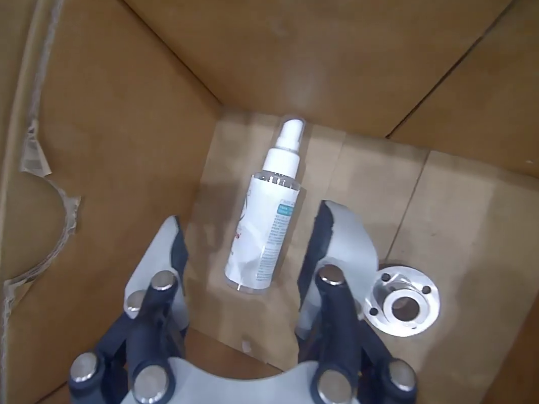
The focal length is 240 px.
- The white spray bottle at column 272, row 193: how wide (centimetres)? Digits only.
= 3.8
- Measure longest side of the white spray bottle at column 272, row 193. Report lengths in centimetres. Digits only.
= 13.9
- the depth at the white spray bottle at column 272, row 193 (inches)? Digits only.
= 6.9
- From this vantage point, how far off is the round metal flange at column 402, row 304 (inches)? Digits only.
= 7.1
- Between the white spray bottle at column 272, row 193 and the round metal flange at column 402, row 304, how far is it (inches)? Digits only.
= 5.2
